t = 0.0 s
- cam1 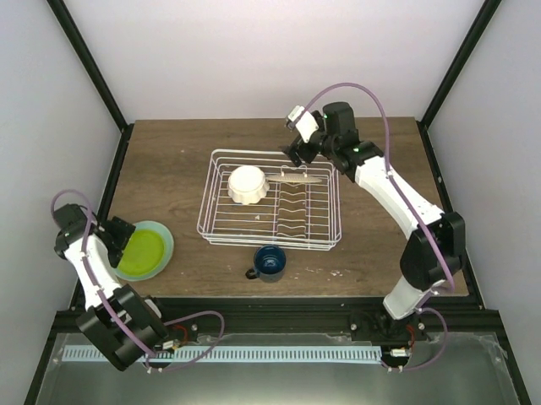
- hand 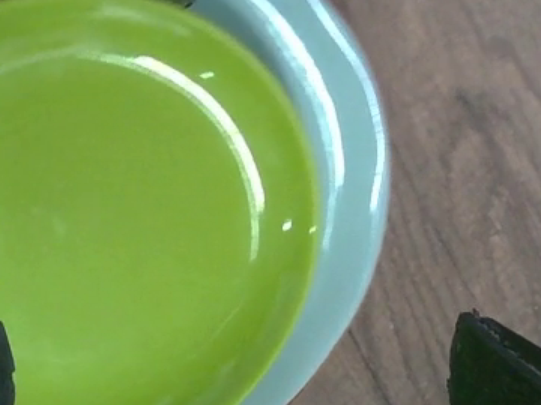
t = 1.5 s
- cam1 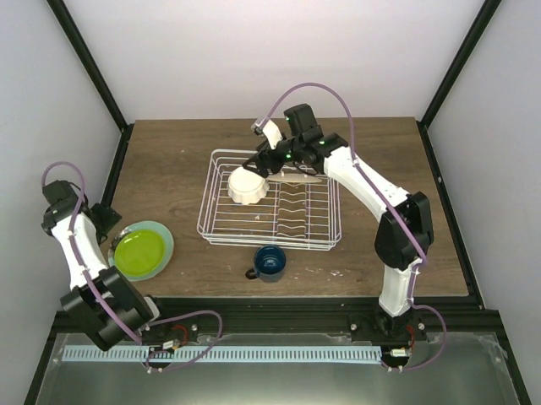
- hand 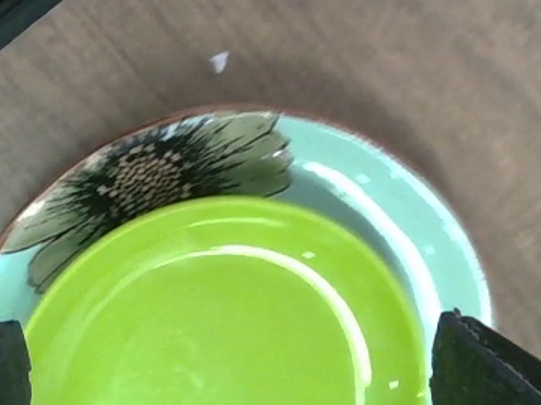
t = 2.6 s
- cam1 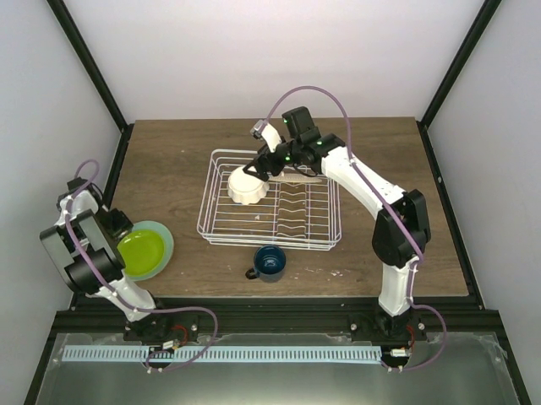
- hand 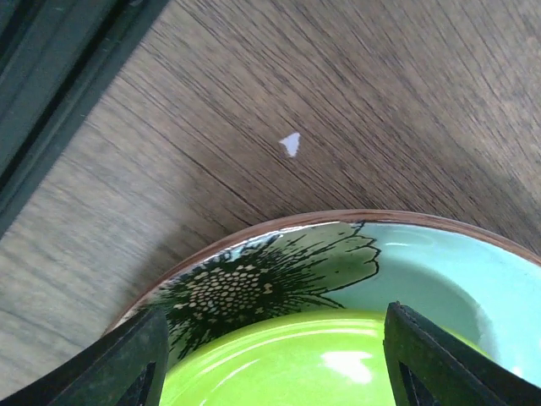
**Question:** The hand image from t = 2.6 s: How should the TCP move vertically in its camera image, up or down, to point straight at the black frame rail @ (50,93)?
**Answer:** up

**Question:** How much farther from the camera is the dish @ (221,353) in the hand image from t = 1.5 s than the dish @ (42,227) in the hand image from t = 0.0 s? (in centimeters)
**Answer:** 4.1 cm

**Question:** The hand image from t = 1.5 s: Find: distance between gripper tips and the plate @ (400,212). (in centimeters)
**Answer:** about 14.0 cm

